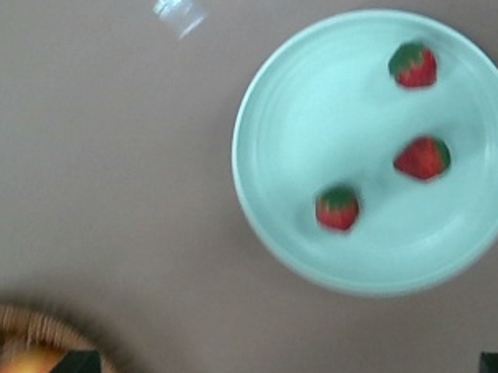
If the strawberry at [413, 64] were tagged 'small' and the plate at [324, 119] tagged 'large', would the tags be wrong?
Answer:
no
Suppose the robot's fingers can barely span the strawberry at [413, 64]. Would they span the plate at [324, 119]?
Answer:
no
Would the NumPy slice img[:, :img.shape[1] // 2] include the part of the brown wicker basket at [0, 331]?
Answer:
yes
